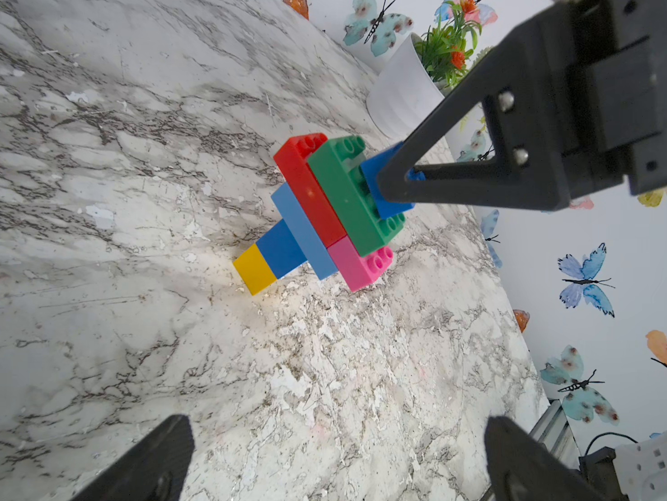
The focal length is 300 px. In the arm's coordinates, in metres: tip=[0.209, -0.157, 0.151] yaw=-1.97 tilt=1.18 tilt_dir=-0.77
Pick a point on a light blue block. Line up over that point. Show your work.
Light blue block: pixel (299, 224)
Spot straight below the gripper: (179, 445)
Gap right in the image ≈ 0.007 m
Gap up in the image ≈ 0.103 m
Image right, in the arm's axes = (cos(yaw), sin(yaw)) = (cos(-1.97), sin(-1.97)) = (-0.389, -0.921)
Image up, in the arm's axes = (-sin(yaw), cos(yaw)) = (0.921, -0.389)
Move = gap right × image right + gap up × image up = 0.007 × (-0.389, -0.921) + 0.103 × (0.921, -0.389) = (0.092, -0.047) m
New position = tip + move = (0.209, -0.157) + (0.092, -0.047) = (0.301, -0.204) m
Distance to move = √(0.092² + (-0.047)²) = 0.103 m
Lined up before the move (within 0.02 m)? 0.103 ≥ 0.02, so no
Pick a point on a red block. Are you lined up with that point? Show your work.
Red block: pixel (293, 154)
Spot straight below the gripper: (179, 445)
Gap right in the image ≈ -0.016 m, after correcting for the viewing angle (in raw pixels, the point is right of the landing spot)
Gap up in the image ≈ 0.120 m
Image right, in the arm's axes = (cos(yaw), sin(yaw)) = (cos(-1.97), sin(-1.97)) = (-0.389, -0.921)
Image up, in the arm's axes = (-sin(yaw), cos(yaw)) = (0.921, -0.389)
Move = gap right × image right + gap up × image up = -0.016 × (-0.389, -0.921) + 0.120 × (0.921, -0.389) = (0.117, -0.032) m
New position = tip + move = (0.209, -0.157) + (0.117, -0.032) = (0.326, -0.189) m
Distance to move = √(0.117² + (-0.032)²) = 0.121 m
Lined up (within 0.02 m)? 0.121 ≥ 0.02, so no
